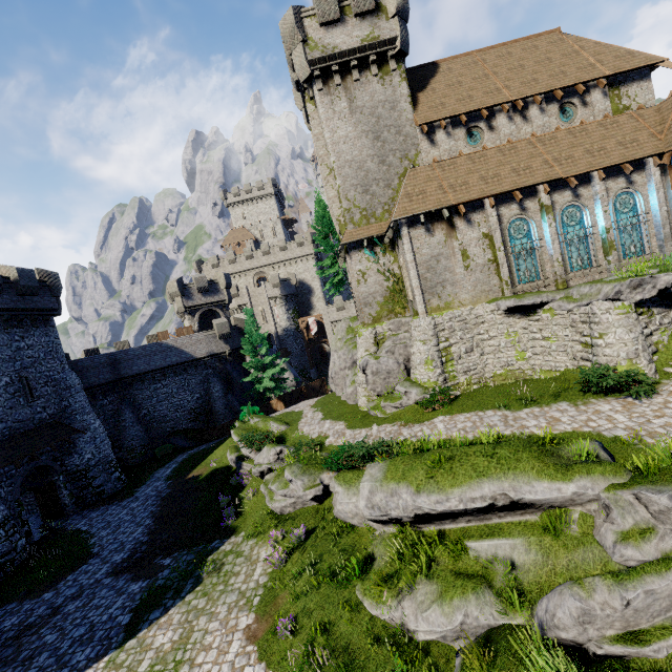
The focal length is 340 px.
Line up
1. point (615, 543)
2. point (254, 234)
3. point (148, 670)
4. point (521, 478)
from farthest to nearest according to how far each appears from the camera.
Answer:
point (254, 234) → point (148, 670) → point (521, 478) → point (615, 543)

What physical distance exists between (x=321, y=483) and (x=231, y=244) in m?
62.0

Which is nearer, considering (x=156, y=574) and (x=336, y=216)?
(x=156, y=574)

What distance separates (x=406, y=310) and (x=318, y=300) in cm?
3686

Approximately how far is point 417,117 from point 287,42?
369 inches

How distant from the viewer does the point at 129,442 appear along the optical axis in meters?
30.9

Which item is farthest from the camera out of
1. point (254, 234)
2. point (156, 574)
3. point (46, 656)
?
point (254, 234)

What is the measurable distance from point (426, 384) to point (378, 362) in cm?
320

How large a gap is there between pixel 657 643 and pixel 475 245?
17.4 m

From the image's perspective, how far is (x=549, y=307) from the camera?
16797 mm

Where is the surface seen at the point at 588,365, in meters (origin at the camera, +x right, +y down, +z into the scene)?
(11.46, 1.36, 15.25)

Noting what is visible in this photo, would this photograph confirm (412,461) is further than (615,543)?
Yes

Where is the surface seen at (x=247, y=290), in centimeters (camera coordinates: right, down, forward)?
(-1422, -732, 5384)

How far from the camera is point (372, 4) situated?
2023cm

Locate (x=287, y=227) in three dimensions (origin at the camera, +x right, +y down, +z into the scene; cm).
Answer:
(-1104, -2458, 7600)

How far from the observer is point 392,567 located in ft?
33.5

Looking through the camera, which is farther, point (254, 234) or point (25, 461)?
point (254, 234)

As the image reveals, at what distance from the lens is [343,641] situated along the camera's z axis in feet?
29.4

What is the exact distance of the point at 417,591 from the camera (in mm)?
9070

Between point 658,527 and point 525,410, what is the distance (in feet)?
24.2

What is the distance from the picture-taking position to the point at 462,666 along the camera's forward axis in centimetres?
694

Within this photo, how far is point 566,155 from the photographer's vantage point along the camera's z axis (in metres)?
19.0

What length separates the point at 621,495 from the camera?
23.5ft
